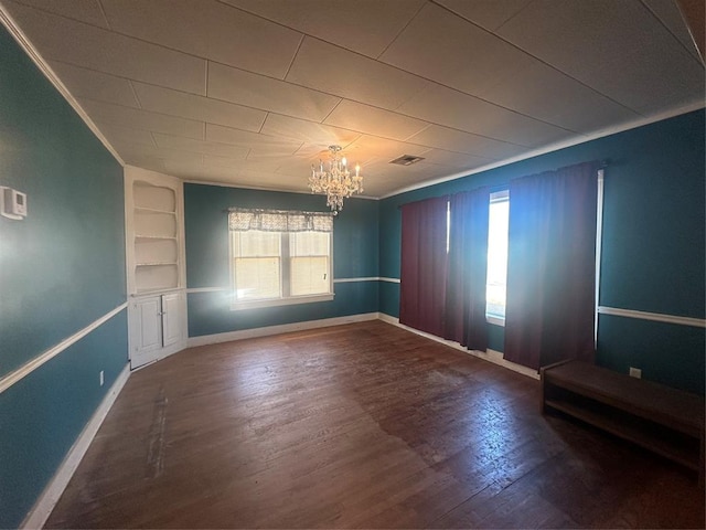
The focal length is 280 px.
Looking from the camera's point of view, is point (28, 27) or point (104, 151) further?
point (104, 151)

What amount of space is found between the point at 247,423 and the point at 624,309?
3.39 metres

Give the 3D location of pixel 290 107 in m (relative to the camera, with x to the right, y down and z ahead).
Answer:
(-0.45, -1.14, 2.04)

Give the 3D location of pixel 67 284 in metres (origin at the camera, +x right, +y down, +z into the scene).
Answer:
(-1.87, 0.13, 1.84)

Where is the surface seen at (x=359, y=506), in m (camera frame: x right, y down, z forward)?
(0.03, 1.33, 1.56)

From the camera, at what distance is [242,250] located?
4586 mm

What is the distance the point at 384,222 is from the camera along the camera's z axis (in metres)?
5.62

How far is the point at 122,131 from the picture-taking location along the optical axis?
8.02 ft

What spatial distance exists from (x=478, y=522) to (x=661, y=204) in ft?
8.89

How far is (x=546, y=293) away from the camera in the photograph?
116 inches

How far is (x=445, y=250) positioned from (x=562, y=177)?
1668 mm

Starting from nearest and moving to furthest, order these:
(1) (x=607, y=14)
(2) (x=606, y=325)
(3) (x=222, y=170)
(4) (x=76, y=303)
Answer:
1. (1) (x=607, y=14)
2. (4) (x=76, y=303)
3. (2) (x=606, y=325)
4. (3) (x=222, y=170)

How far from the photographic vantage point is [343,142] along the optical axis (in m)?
2.73

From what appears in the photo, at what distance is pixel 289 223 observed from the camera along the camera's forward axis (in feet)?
16.0

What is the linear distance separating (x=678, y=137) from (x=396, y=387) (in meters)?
3.16

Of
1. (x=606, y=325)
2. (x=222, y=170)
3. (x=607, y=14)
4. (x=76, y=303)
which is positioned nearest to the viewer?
(x=607, y=14)

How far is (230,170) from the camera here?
12.0ft

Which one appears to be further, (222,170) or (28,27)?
(222,170)

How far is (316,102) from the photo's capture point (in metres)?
1.97

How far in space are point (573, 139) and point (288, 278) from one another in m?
4.21

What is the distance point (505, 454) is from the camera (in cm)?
197

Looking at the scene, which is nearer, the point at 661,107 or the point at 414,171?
the point at 661,107

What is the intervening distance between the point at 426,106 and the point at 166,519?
2.96m
